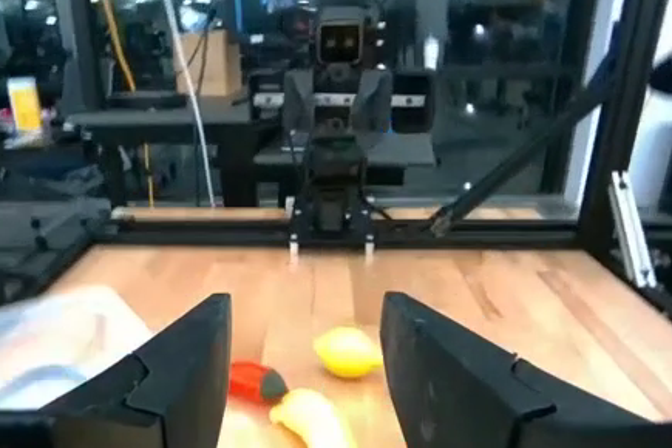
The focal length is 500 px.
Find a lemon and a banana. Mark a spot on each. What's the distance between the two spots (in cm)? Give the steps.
Lemon: pixel (349, 356), depth ≈ 43.8 cm
Banana: pixel (306, 411), depth ≈ 37.7 cm
Offset across the image ≈ 5.1 cm
Depth offset = 43.8 - 37.7 = 6.1 cm
Total distance = √(offset across the image² + depth offset²) = √(5.1² + 6.1²) = 8.0 cm
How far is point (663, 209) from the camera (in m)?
2.936
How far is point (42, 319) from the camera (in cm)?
44.1
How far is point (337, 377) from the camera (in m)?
0.456
